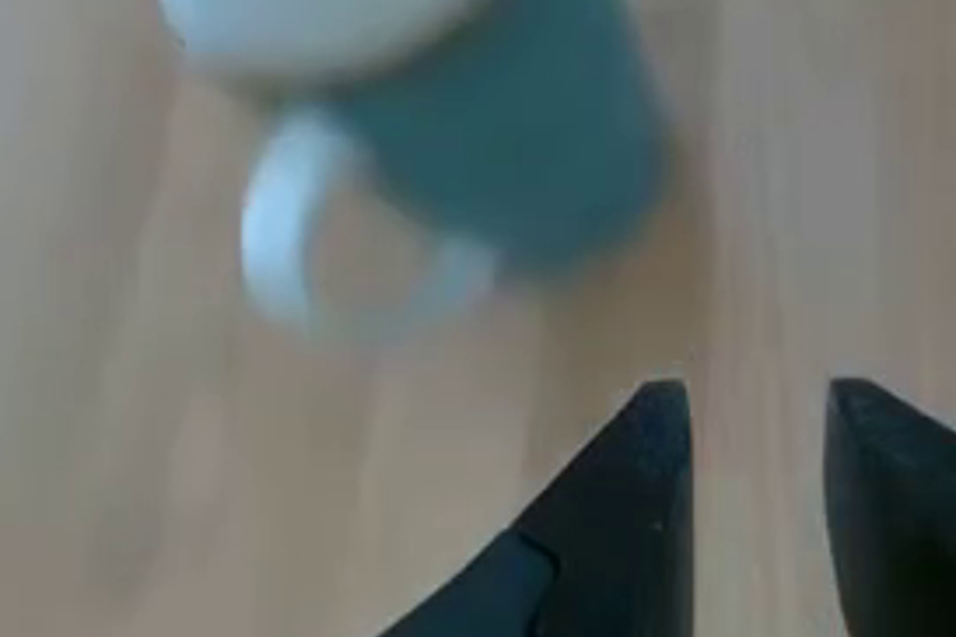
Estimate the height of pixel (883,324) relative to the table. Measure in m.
0.000 m.
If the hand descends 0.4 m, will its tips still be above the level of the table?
No.
